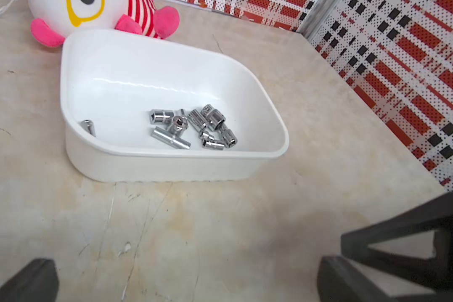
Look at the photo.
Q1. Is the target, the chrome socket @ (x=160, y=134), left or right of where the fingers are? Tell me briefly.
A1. Left, no doubt.

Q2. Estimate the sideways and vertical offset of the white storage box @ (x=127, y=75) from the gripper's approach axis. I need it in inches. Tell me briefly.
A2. You'd move 2.9 inches to the left and 1.4 inches down.

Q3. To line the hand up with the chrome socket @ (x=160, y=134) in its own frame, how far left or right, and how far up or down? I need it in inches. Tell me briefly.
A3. You'd move 1.1 inches to the left and 3.3 inches down.

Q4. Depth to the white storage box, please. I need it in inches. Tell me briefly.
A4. It's about 14.3 inches away.

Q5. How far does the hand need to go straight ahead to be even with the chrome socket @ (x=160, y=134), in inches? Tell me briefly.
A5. Still 8.7 inches.

